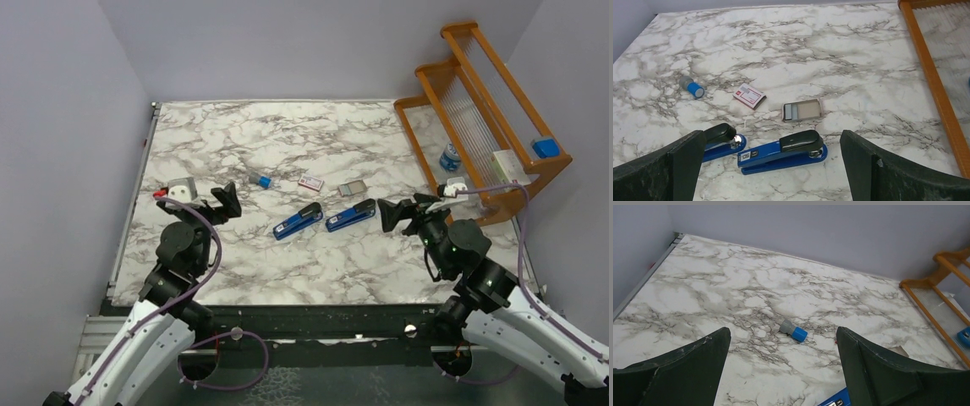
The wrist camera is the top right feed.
Input: Give me a length estimate for the staples seen at <802, 110>. No need to be exact. Use a full sentence.
Output: The maximum extent of the staples seen at <802, 110> is roughly 7 cm.
Input: What does the white box seen at <748, 95> measure across? No need to be exact. Use a full sentence.
Output: A gripper closing on the white box seen at <748, 95> needs an opening of about 4 cm.
Input: What's the distance between the staples seen at <802, 110> and the white box seen at <748, 95>? No need to be exact. Use a full sentence.
Output: In the real scene, the staples seen at <802, 110> and the white box seen at <748, 95> are separated by 12 cm, point to point.
Input: Of the stapler seen at <783, 150> and the white box seen at <748, 95>, which lies nearer to the camera? Use a full sentence.
Output: From the camera's viewpoint, the closer of the stapler seen at <783, 150> and the white box seen at <748, 95> is the stapler.
